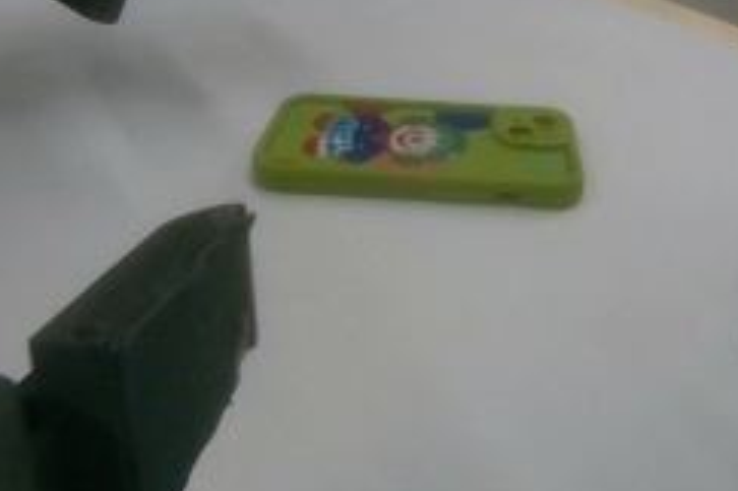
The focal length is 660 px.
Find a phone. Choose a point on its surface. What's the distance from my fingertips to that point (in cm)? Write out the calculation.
Where the fingertips would meet: at (499, 247), depth ≈ 11.2 cm
Phone: at (382, 147), depth ≈ 31.2 cm
Forward = object depth - fingertip depth = 31.2 - 11.2 = 20.0 cm
Right of the fingertips ≈ -3.9 cm
Down from the fingertips ≈ -3.2 cm
Straight-line distance = √(forward² + right² + down²) = √(20.0² + (-3.9)² + (-3.2)²) = 20.6 cm
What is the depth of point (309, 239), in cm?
27.4
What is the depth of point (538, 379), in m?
0.221
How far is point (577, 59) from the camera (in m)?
0.437
